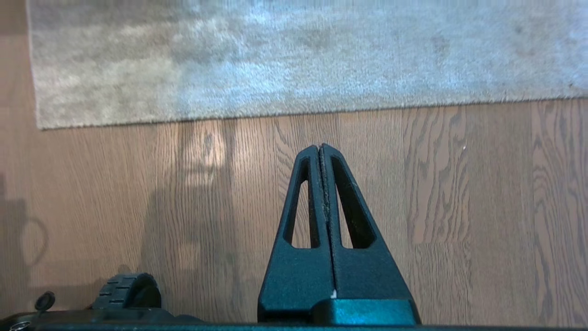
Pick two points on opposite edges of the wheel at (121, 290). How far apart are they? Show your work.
Actual span ≈ 10.3 cm
Endpoints: (99, 291), (158, 290)
Span in pixels = √((158 - 99)² + (291 - 290)²) = 59 px
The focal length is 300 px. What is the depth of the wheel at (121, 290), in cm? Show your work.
Depth = focal length × actual span / span in pixels = 300 × 10.3 / 59 = 52.4 cm
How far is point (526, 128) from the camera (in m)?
0.569
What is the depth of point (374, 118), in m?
0.571
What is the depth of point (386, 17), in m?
0.560
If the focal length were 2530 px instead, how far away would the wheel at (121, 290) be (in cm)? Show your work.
Depth = focal length × actual span / span in pixels = 2530 × 10.3 / 59 = 441.7 cm
